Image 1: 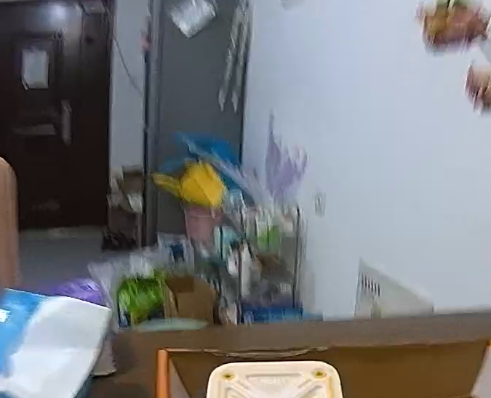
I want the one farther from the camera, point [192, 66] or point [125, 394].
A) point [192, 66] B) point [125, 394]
A
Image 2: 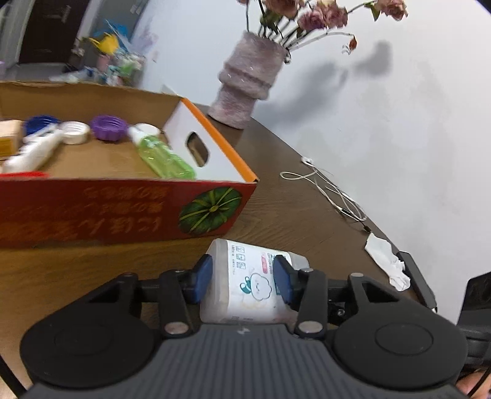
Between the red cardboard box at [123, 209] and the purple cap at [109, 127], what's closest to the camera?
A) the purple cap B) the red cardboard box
B
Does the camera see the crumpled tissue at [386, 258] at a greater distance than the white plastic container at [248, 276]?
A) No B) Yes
B
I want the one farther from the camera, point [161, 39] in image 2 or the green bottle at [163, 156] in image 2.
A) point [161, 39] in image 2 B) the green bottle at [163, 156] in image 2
A
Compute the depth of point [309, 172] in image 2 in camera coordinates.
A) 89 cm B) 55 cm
B
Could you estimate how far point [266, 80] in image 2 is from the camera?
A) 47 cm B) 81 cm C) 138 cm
A
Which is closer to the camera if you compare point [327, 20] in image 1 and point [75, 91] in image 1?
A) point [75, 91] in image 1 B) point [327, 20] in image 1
B
